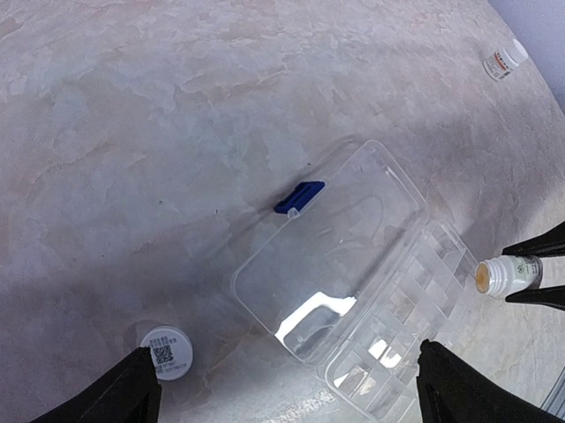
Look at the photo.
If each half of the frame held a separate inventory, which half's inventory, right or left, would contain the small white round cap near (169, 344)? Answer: Left.
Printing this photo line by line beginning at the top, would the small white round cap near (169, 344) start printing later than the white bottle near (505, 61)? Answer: Yes.
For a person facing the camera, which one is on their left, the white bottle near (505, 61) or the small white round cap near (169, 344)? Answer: The white bottle.
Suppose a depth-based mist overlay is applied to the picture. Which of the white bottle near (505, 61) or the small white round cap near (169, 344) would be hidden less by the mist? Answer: The small white round cap.
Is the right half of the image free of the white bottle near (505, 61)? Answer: No.
